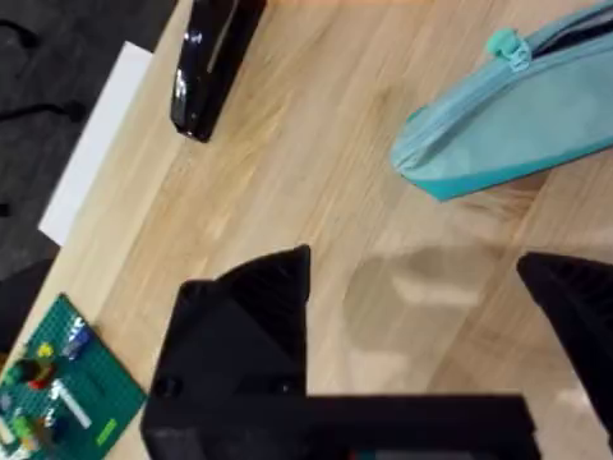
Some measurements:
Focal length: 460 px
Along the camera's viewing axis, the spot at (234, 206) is 451 mm out.
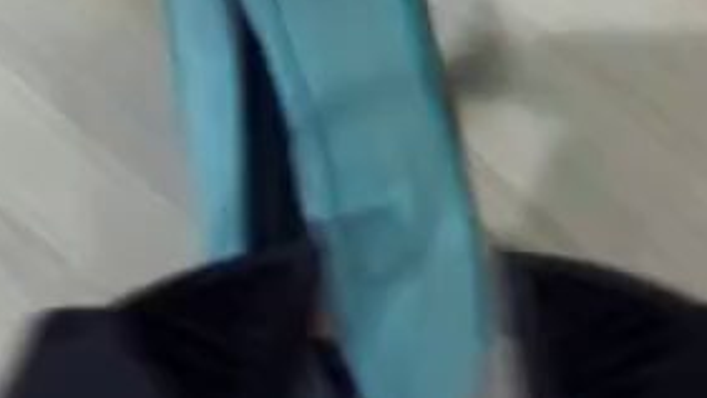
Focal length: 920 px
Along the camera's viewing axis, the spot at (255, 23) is 246 mm out.
